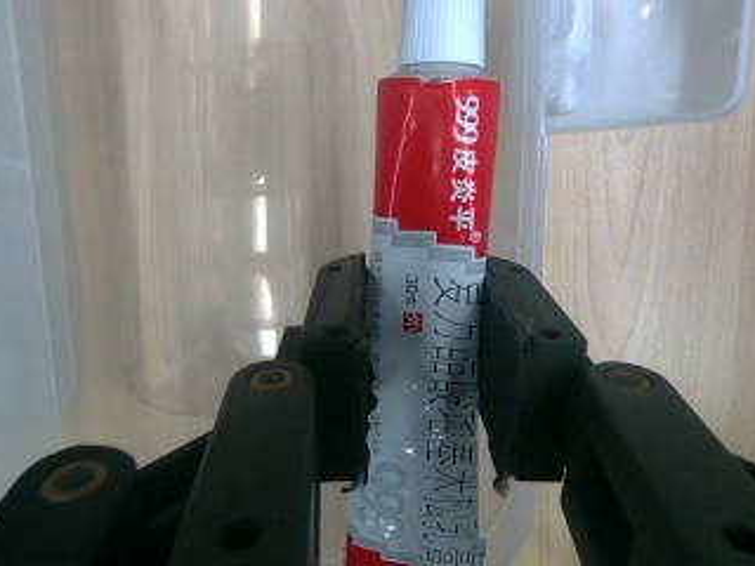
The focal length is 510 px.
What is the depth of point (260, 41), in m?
0.221
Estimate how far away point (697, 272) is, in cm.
20.9
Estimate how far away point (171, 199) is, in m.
0.240
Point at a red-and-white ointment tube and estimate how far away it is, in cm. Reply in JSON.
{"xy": [411, 510], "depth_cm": 9.8}
